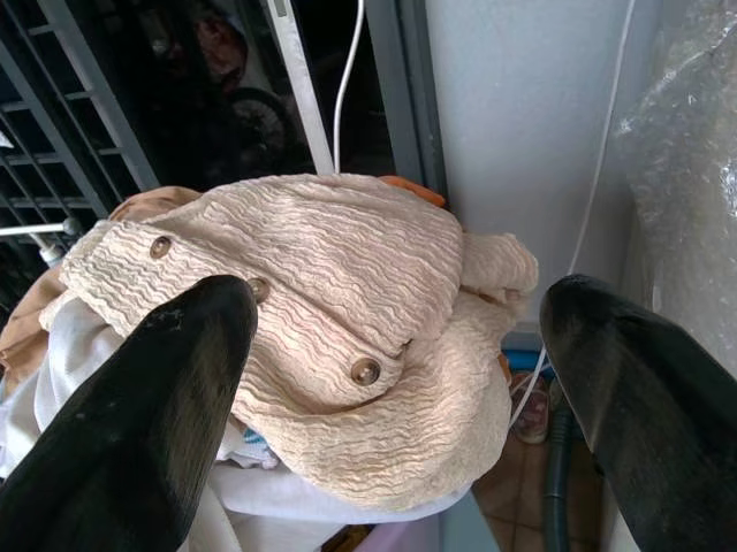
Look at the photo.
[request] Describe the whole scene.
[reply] A crinkled beige garment with brown buttons lies on top of a heap of clothes, with two black gripper fingers on either side of it. Behind the pile are a dark window or doorway, a pale wall and white cords. Clear bubble wrap is on the right, and a tiled floor with a shoe and a hose shows at the lower right.
[request] Distance of the top beige shirt seen at 334,346 from the lens? Use a full sentence.
[reply] The top beige shirt seen at 334,346 sits about 19.5 cm away.
[request] What depth would a depth sensor at the camera report for the surface at 381,500? Tell me briefly.
[reply] The camera is 19.7 cm from the surface at 381,500.
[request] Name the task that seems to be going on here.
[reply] Picking up laundry from a pile
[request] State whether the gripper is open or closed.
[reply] The gripper is open.
